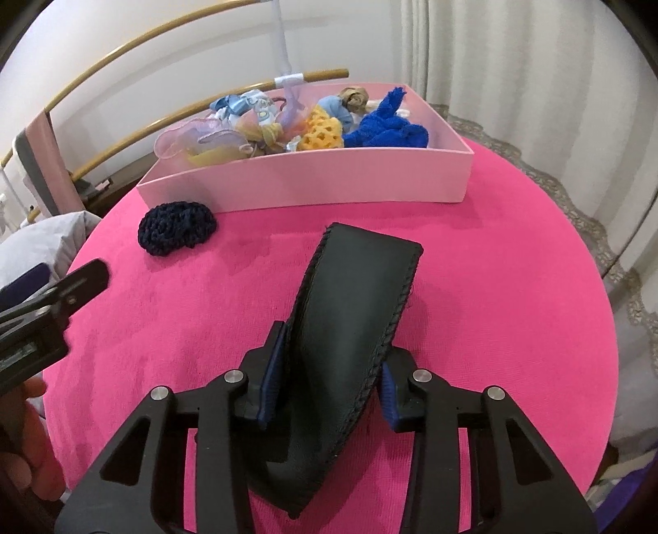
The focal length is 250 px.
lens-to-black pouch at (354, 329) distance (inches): 3.5
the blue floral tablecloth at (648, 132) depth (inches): Not in this picture
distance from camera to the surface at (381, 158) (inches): 6.4
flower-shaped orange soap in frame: No
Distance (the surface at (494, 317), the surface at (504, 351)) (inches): 0.9
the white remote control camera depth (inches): Not in view
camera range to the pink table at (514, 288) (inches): 5.3
